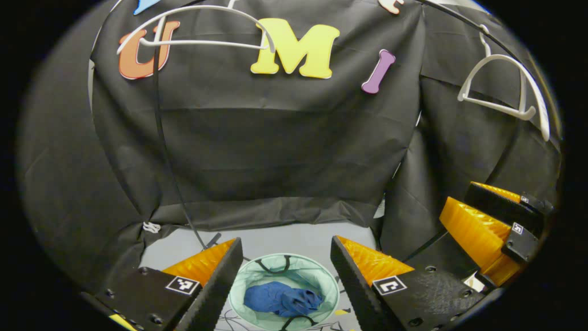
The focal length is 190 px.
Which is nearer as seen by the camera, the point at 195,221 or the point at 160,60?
the point at 160,60

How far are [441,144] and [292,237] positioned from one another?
42.64 inches

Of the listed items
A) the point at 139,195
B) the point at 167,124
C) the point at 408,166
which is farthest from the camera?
the point at 408,166

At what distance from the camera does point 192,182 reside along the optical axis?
0.79 metres

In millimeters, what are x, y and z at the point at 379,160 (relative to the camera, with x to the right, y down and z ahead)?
(486, -32, 962)

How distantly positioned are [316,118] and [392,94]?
429 millimetres

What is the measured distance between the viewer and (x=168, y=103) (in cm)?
53.5

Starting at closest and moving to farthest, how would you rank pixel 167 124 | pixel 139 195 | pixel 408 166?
pixel 167 124, pixel 139 195, pixel 408 166

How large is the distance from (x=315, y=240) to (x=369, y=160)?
2.258ft

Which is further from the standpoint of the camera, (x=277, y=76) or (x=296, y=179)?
(x=296, y=179)

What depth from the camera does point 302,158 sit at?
85.6 centimetres

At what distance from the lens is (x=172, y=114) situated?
0.57 m

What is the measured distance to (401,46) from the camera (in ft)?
1.92

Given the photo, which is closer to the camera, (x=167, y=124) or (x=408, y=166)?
(x=167, y=124)

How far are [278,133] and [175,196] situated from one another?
68.5 centimetres

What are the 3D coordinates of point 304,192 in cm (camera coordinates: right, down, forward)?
(5.8, 17.2, 101.7)

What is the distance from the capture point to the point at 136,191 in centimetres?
72.3

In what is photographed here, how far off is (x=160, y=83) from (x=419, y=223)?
150.0 centimetres

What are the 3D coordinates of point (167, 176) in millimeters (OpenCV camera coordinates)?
(-623, 63, 742)

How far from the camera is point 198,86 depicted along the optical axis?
53.5 centimetres

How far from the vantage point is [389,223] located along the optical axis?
43.91 inches

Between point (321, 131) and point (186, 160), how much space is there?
0.62 meters

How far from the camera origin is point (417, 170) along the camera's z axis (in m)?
0.88
